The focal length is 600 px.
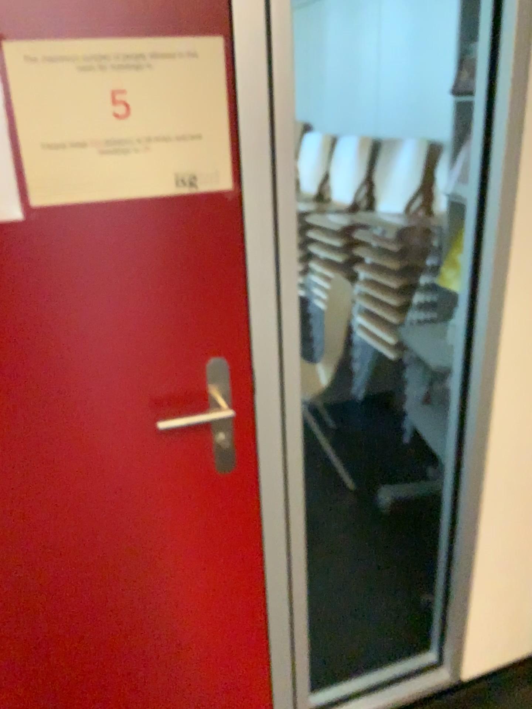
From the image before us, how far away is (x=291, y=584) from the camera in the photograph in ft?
4.23

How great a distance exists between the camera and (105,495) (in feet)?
3.44

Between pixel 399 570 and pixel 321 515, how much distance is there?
0.41 metres

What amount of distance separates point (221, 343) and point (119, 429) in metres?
0.23

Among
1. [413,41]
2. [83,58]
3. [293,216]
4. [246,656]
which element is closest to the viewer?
[83,58]

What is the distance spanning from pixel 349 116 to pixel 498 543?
74.9 inches

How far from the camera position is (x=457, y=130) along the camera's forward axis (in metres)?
2.29

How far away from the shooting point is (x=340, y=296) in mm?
3088

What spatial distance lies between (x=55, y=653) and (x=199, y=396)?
0.57 metres

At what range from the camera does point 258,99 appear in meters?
0.90

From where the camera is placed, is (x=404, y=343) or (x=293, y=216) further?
(x=404, y=343)

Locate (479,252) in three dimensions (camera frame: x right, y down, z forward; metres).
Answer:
(0.45, -0.20, 1.27)

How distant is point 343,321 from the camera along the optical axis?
313 cm

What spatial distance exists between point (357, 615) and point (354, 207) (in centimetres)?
182

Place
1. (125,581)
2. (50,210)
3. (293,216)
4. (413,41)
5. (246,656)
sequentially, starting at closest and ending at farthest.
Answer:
(50,210) < (293,216) < (125,581) < (246,656) < (413,41)

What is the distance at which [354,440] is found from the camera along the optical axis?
2914 mm

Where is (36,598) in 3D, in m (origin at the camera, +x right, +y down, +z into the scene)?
(-0.41, 0.45, 1.07)

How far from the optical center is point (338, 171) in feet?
11.5

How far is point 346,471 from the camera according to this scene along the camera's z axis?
2680mm

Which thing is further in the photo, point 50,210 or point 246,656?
point 246,656

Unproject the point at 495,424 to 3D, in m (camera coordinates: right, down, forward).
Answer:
(0.51, 0.17, 1.32)

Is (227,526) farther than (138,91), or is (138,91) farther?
(227,526)

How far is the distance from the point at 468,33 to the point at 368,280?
3.59 ft
